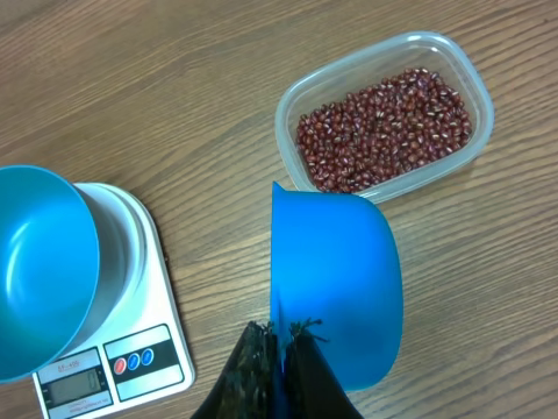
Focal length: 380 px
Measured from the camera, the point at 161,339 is 34.5 cm away.
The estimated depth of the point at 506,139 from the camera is 33.6 cm.
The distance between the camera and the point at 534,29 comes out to 34.9 cm.
